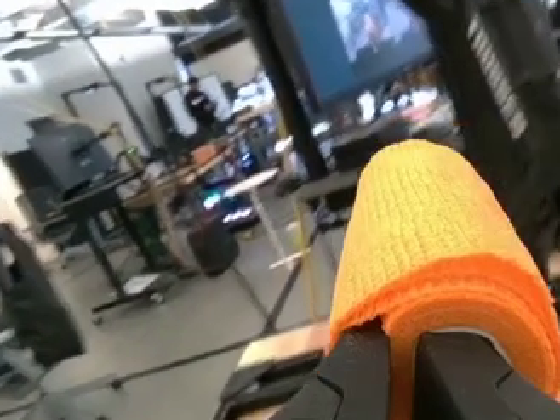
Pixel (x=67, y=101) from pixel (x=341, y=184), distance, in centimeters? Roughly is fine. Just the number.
472
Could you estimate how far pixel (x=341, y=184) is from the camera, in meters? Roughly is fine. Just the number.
1.00
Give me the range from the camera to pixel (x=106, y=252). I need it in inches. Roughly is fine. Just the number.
184
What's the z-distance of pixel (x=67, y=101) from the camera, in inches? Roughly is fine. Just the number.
204
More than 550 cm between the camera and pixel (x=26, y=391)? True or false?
false
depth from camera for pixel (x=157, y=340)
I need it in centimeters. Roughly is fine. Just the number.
356
